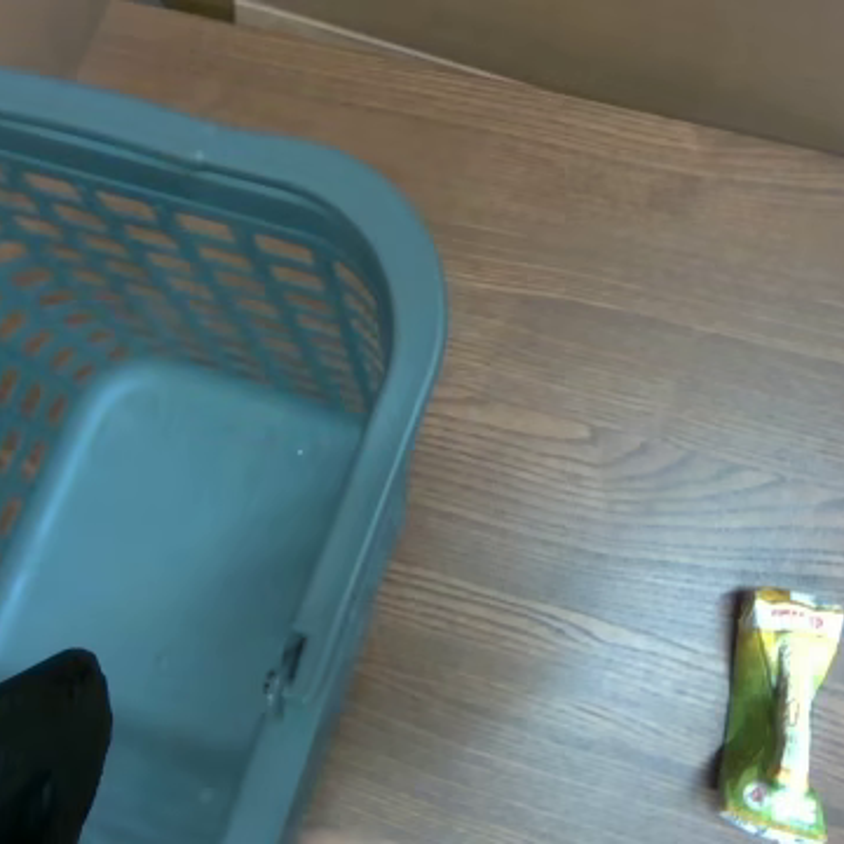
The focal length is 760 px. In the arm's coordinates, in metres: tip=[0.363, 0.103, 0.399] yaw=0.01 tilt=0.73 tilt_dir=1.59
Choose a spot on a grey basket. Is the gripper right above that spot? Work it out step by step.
Grey basket: at (92, 296)
Where the gripper would land: (492, 650)
Gap right in the picture ≈ -0.225 m
Gap up in the picture ≈ 0.187 m
Picture right, in the arm's axes = (cos(yaw), sin(yaw)) = (cos(0.01), sin(0.01)) = (1.000, 0.010)
Picture up, in the arm's axes = (-sin(yaw), cos(yaw)) = (-0.010, 1.000)
Move = gap right × picture right + gap up × picture up = -0.225 × (1.000, 0.010) + 0.187 × (-0.010, 1.000) = (-0.227, 0.185) m
Target = tip + move = (0.363, 0.103) + (-0.227, 0.185) = (0.136, 0.288) m
Length of the move = √((-0.227)² + 0.185²) = 0.293 m
Lined up (within 0.02 m)? 0.293 ≥ 0.02, so no
